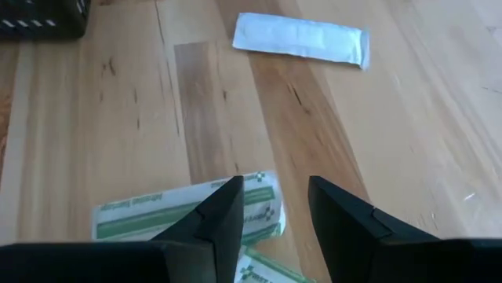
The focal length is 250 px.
In its own frame, the gripper should go toward the green-and-white packet by 5.6 cm to the left and 2.0 cm down.
Judging by eye, the green-and-white packet is 12.0 cm from the camera.
The horizontal and vertical correction to target the white strip wrapper is 1.9 cm to the right and 6.0 cm up.
